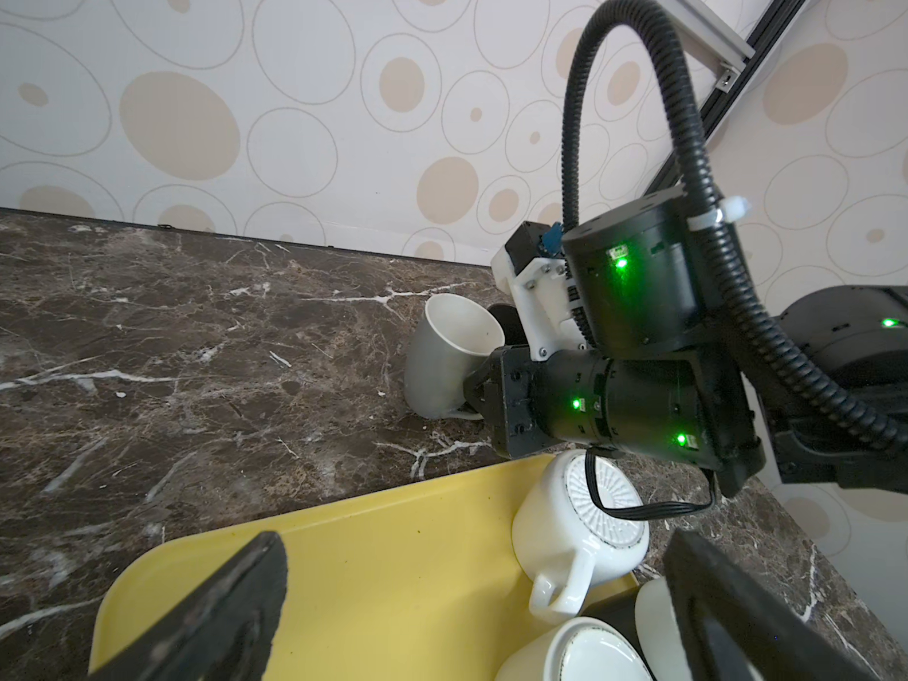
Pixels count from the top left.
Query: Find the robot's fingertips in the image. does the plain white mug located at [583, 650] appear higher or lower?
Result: lower
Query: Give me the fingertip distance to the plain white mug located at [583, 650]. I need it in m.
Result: 0.194
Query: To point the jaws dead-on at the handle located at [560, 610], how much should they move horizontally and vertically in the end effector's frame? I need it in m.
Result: 0.057 to the right and 0.178 down
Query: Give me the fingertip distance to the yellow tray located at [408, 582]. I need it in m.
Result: 0.237
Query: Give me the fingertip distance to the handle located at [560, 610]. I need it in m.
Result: 0.208
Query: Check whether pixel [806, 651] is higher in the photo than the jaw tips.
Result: no
